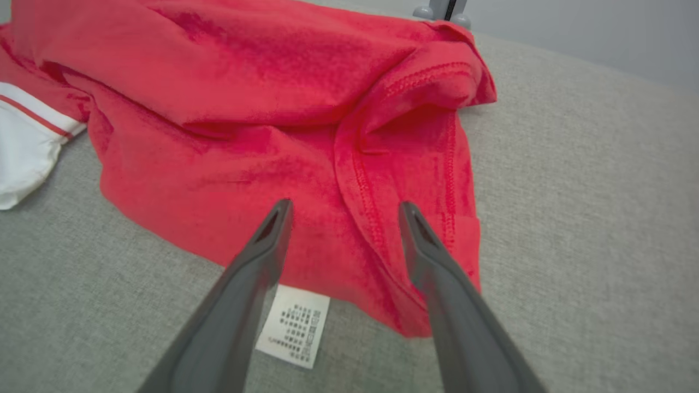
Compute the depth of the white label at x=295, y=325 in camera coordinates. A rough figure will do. 12 centimeters from the camera.
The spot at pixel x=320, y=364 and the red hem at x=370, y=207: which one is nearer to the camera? The spot at pixel x=320, y=364, it seems.
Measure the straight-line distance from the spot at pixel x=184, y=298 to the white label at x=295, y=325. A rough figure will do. I'd say 5 centimeters.
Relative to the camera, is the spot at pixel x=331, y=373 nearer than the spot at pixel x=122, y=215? yes
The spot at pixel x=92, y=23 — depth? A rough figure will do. About 15 centimeters.
